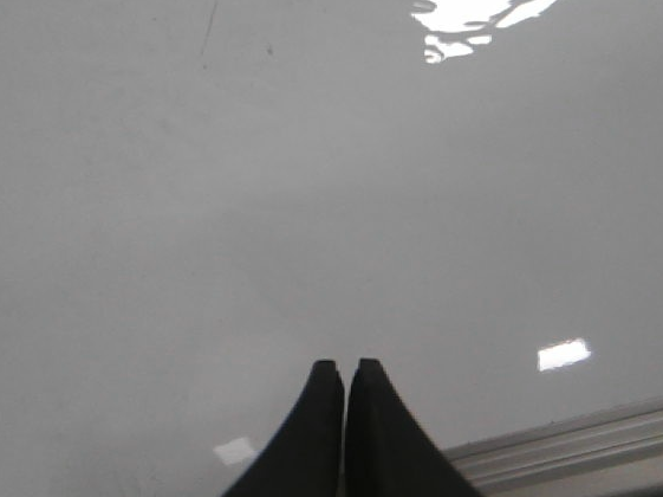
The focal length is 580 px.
**From where this photo was taken, how far away is the surface at (45,95), in meters? A rough figure will do. Answer in JSON.**
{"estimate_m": 0.17}

**Okay, the surface at (650,491) versus the surface at (171,379): which one's closer to the camera? Answer in JSON.**
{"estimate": "surface at (650,491)"}

**From this vantage point, how far off is the surface at (201,224), in meters? A rough figure will do. Answer in JSON.**
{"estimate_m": 0.16}

**What distance separates the surface at (323,447) from the camera, in meters? A rough figure will do. Answer in JSON.**
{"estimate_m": 0.08}

**For this image, determine the depth of the surface at (189,32). Use meters. A rough figure will do. Answer in JSON.**
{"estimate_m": 0.16}

**Give me the range from the camera to the surface at (92,162). Use meters. A rough figure will do. Answer in JSON.**
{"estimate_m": 0.16}

**I want to know how far the surface at (189,32) is from the surface at (201,224). Use meters. A rough figure will do. Answer in JSON.**
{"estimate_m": 0.05}

**The surface at (92,162) is how far from the surface at (171,379), in meters? A rough figure will do. Answer in JSON.**
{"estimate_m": 0.06}

